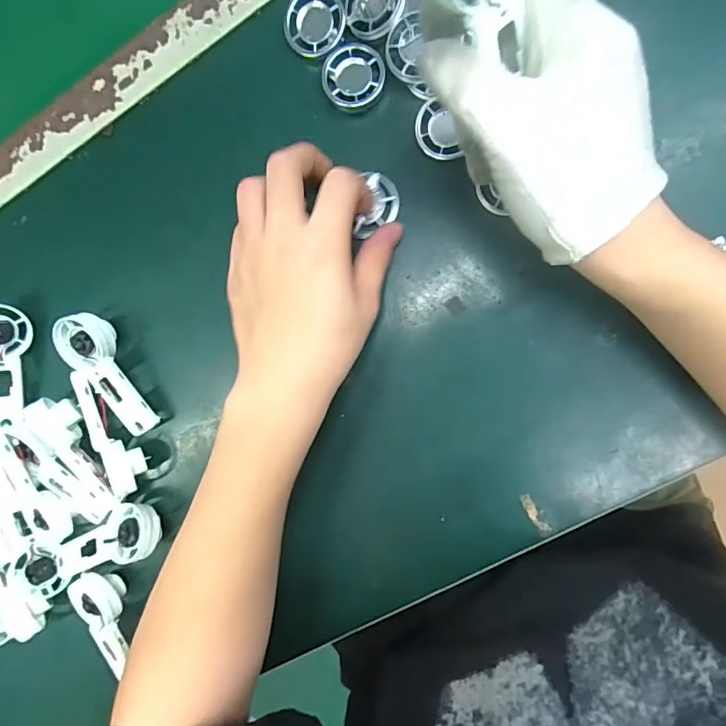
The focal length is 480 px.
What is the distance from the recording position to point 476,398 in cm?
31.5

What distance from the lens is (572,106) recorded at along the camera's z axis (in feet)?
0.636

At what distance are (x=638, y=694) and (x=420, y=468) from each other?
181 mm

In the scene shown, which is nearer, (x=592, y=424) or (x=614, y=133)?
(x=614, y=133)

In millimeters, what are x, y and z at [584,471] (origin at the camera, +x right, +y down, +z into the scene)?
(142, 69, 305)

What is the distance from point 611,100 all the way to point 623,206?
0.136 ft

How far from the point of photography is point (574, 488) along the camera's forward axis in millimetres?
306

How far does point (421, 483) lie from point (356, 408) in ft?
0.218

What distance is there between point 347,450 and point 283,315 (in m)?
0.114

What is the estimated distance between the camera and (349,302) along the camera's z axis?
26.5 cm

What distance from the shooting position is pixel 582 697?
0.298 m

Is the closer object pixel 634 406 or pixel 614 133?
pixel 614 133

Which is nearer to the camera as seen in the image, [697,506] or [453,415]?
[453,415]

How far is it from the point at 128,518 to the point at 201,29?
34.4 cm

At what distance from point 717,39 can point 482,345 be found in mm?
248

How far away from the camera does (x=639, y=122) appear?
0.640 ft

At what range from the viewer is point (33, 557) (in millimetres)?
356

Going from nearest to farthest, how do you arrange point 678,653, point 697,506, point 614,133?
1. point 614,133
2. point 678,653
3. point 697,506

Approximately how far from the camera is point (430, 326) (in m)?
0.312

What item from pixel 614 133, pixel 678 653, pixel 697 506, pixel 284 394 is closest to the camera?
pixel 614 133

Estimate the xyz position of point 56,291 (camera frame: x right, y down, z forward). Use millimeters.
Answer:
(-232, -54, 362)

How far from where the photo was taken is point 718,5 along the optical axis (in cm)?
30.2

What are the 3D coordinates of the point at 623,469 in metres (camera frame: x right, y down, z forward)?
(0.163, 0.067, 0.300)
